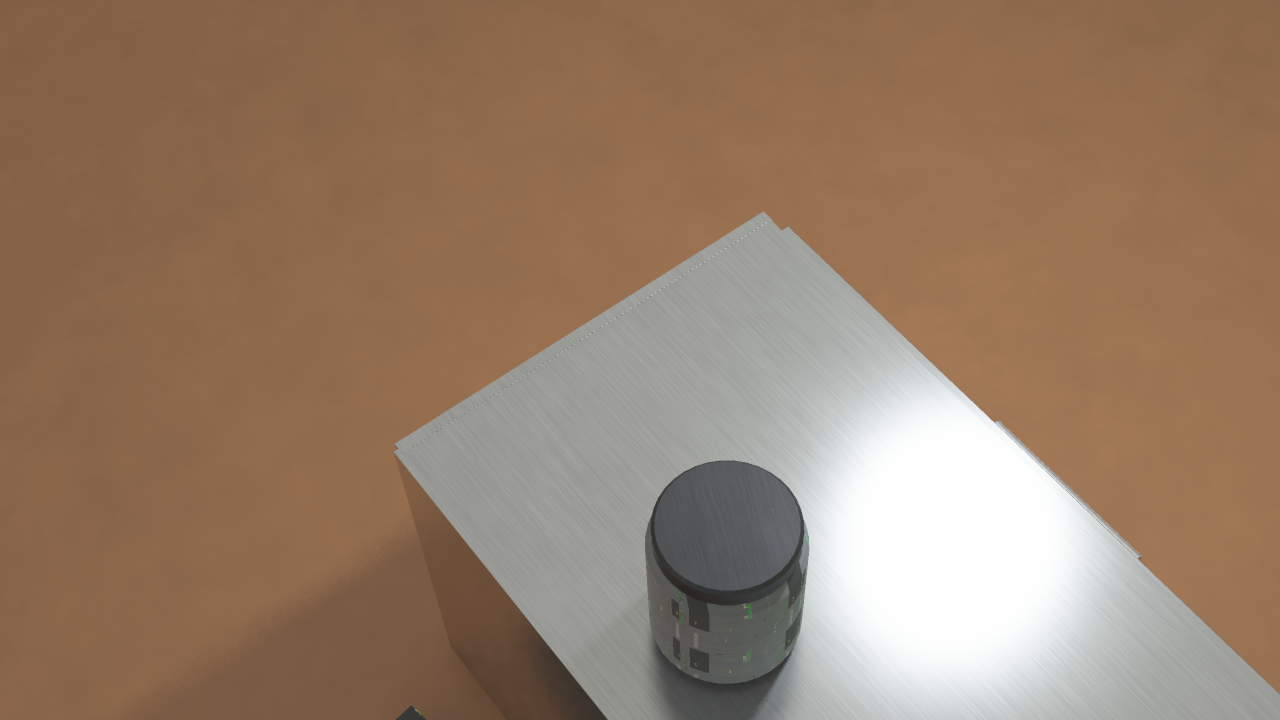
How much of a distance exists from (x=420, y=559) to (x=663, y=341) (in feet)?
1.122

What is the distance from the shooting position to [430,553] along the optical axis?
1143 millimetres

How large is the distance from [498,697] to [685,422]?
0.294 meters

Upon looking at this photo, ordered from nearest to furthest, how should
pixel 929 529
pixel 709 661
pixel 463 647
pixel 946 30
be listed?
pixel 709 661
pixel 929 529
pixel 463 647
pixel 946 30

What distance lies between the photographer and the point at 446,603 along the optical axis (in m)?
1.198

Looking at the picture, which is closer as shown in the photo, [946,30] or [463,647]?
[463,647]

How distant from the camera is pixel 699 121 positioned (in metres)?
1.574

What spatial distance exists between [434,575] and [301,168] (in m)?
0.525

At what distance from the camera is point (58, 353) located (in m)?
1.452

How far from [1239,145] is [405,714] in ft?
2.908

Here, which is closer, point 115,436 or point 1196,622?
point 1196,622

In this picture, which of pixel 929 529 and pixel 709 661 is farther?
pixel 929 529

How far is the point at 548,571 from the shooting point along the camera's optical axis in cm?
100.7

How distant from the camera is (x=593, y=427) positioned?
1061mm

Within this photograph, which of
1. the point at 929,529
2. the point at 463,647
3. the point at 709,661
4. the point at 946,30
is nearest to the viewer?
the point at 709,661

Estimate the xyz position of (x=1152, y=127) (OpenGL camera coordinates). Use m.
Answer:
(0.462, 0.210, -1.553)

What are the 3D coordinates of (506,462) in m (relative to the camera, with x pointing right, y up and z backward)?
(-0.081, -0.062, -1.049)

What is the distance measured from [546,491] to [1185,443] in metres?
0.590

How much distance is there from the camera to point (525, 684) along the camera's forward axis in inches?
43.72

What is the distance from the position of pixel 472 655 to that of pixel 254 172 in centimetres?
55.4

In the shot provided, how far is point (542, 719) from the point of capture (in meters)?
1.128

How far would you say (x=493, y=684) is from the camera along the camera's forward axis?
1218mm

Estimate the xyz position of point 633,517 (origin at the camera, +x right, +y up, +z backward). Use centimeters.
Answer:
(-0.4, -9.4, -102.5)
